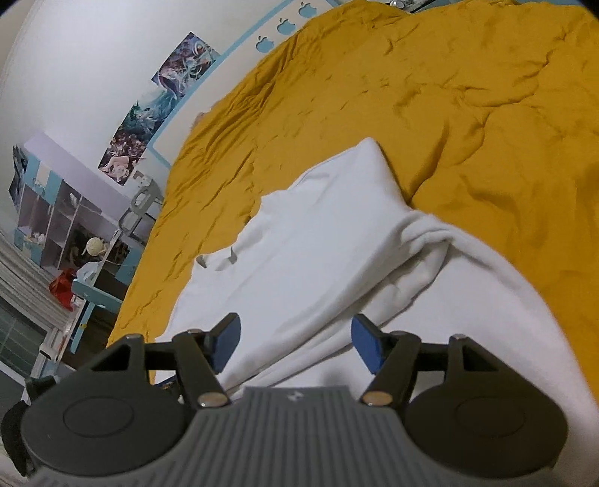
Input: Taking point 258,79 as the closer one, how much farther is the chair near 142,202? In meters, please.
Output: Looks like 0.58 m.
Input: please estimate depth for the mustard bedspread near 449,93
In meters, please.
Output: Around 0.25 m.
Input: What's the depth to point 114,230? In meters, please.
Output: Roughly 1.98 m from the viewpoint.
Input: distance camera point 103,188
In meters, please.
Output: It's roughly 1.86 m from the lens.
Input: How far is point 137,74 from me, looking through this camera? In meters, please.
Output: Roughly 1.41 m from the viewpoint.
